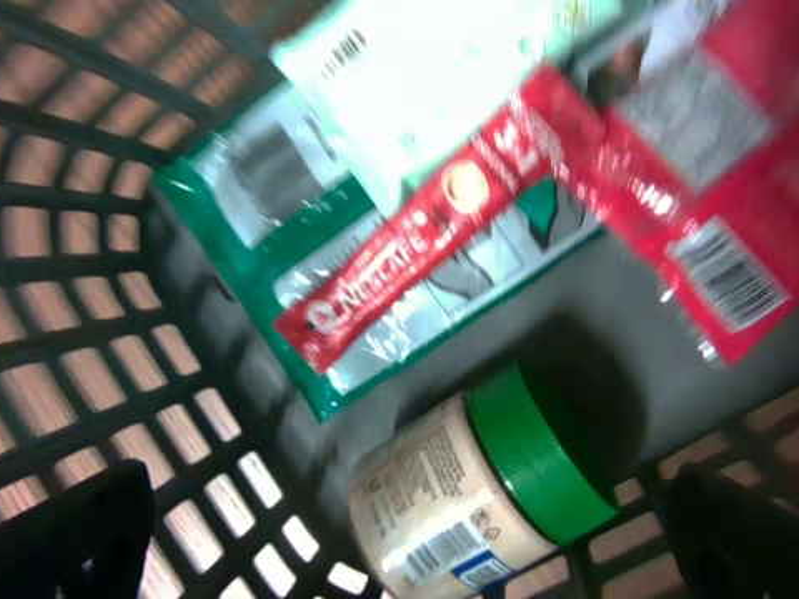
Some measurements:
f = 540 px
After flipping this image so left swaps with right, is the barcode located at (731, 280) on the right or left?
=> left
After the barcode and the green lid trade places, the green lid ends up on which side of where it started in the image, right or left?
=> right
